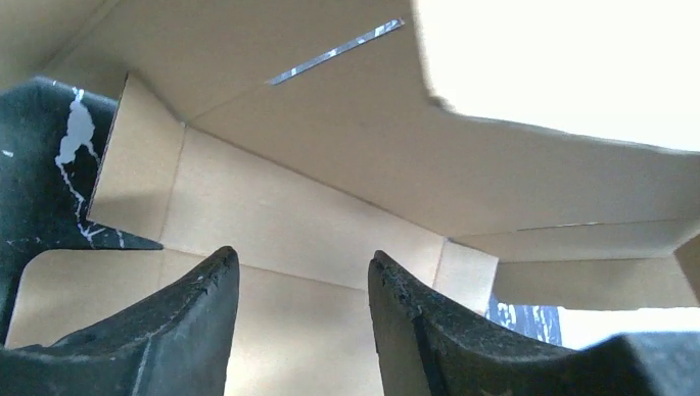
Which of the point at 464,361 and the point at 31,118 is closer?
the point at 464,361

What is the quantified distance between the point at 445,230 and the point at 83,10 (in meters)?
0.29

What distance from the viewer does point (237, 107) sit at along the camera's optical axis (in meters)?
0.19

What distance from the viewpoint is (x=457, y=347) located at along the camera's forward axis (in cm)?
7.2

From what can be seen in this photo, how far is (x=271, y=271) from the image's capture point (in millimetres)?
244

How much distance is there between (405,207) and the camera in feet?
1.04

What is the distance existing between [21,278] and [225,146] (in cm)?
11.3

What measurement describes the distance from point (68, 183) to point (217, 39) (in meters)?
0.09

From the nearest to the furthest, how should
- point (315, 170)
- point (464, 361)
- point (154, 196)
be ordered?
point (464, 361) < point (154, 196) < point (315, 170)

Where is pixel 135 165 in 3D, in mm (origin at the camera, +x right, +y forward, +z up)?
(-88, 175, 13)

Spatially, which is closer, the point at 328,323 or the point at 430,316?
the point at 430,316

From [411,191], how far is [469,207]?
4.3 centimetres

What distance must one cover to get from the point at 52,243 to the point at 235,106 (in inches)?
3.58

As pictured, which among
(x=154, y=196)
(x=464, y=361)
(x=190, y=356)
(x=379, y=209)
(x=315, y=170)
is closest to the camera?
(x=464, y=361)

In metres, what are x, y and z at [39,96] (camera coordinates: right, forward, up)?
(-0.121, 0.162, 0.040)

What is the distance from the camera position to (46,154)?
161mm

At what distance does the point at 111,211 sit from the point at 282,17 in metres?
0.10

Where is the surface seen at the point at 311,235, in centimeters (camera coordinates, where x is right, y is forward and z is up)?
(-2.5, 27.6, -2.3)

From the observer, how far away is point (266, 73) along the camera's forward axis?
6.37 inches

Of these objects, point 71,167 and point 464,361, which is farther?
point 71,167

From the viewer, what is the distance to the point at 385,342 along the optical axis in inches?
4.65

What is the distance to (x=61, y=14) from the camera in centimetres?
12.2

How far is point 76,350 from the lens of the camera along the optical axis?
0.06 meters
